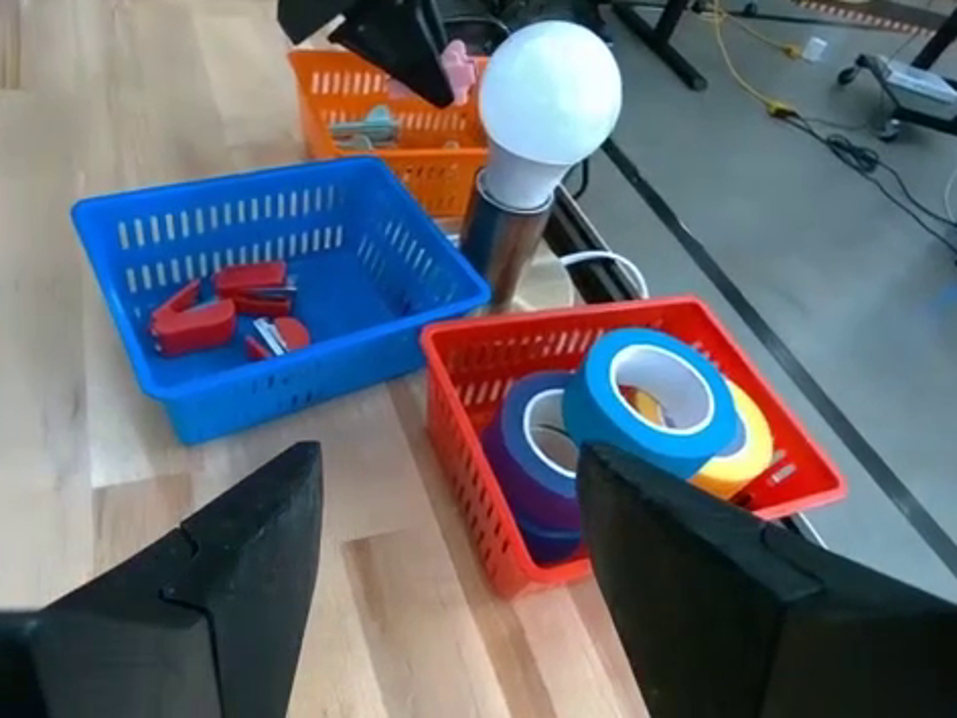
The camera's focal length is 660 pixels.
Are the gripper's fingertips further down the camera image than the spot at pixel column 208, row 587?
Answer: No.
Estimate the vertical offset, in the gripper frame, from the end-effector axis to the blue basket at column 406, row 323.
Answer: Down: 29 millimetres.
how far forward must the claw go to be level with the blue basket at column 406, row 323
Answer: Approx. 166 millimetres.
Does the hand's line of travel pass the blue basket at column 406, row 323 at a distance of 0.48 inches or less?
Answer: no
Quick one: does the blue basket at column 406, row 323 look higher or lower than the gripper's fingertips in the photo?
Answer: Higher.
